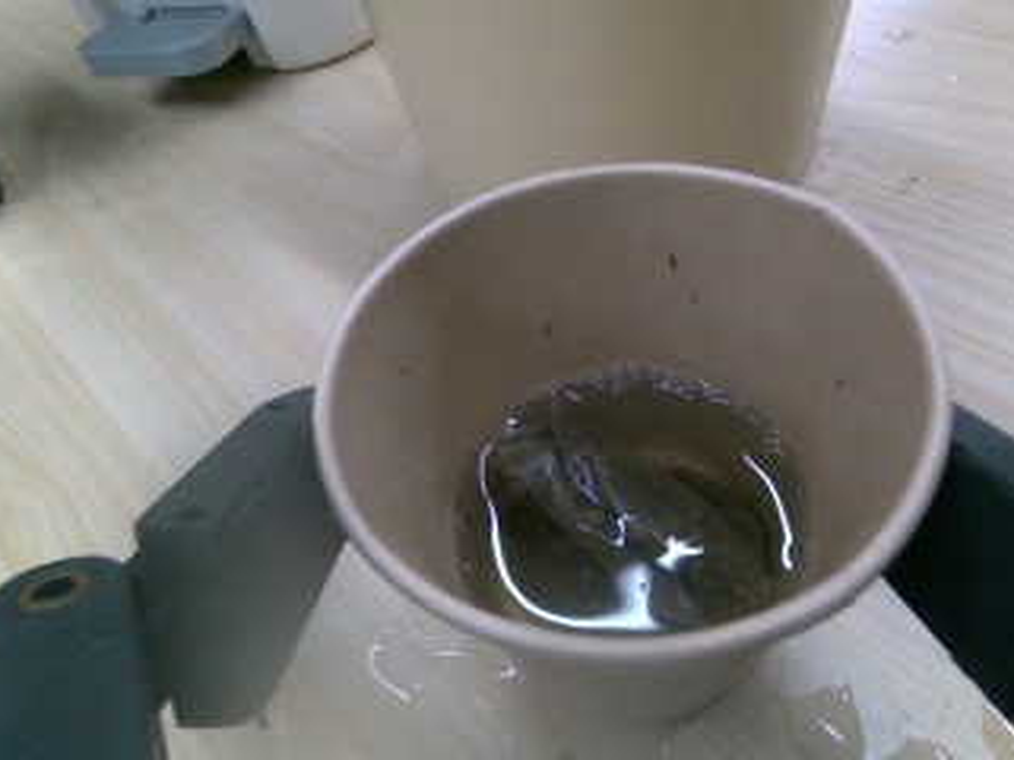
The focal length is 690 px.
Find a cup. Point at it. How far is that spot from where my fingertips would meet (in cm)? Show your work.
Where the fingertips would meet: pixel (591, 419), depth ≈ 11.2 cm
Cup: pixel (686, 267), depth ≈ 9.5 cm
Ahead = object depth - fingertip depth = 9.5 - 11.2 = -1.7 cm
Right of the fingertips ≈ 1.2 cm
Down from the fingertips ≈ -2.2 cm
Total distance = sqrt(ahead^2 + right^2 + down^2) = sqrt((-1.7)^2 + 1.2^2 + (-2.2)^2) = 3.0 cm
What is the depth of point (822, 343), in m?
0.088
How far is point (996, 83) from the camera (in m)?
0.237
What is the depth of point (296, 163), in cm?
26.6
